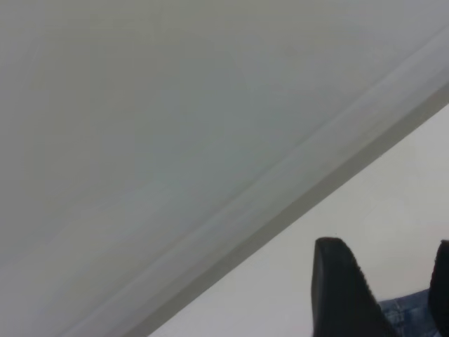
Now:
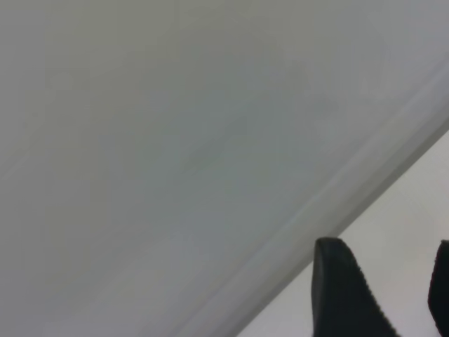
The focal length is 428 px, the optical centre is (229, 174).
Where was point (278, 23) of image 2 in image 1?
out of view
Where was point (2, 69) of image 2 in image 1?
out of view
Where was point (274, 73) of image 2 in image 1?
out of view
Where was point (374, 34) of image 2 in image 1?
out of view
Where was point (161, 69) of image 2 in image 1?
out of view
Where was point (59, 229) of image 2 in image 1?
out of view
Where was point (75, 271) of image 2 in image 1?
out of view
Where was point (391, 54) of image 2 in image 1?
out of view
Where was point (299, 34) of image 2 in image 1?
out of view
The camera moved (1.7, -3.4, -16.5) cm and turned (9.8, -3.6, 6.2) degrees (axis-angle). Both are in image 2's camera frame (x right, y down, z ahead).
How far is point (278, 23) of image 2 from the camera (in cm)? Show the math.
In image 1: out of view, so can't triangulate
Depth by eye ≈ 43.0 cm
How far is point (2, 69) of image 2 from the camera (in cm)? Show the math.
In image 1: out of view, so can't triangulate
Depth by eye ≈ 34.3 cm
